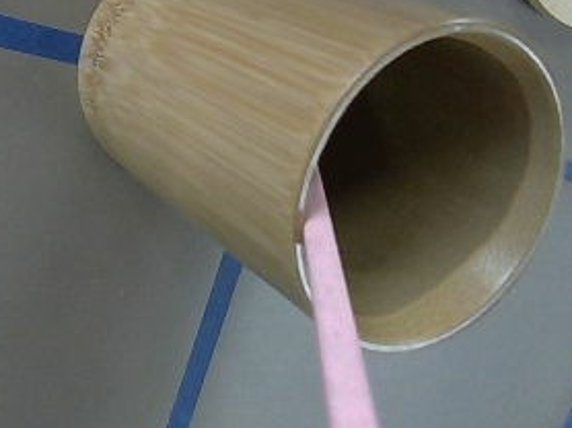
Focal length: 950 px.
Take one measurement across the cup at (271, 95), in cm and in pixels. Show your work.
Physical span ≈ 14.7 cm
Edge pixels: (104, 1), (534, 243)
Span in pixels = √((534 - 104)² + (243 - 1)²) = 493 px
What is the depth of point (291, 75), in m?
0.22
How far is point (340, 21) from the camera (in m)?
0.22
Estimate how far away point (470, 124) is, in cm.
26.0
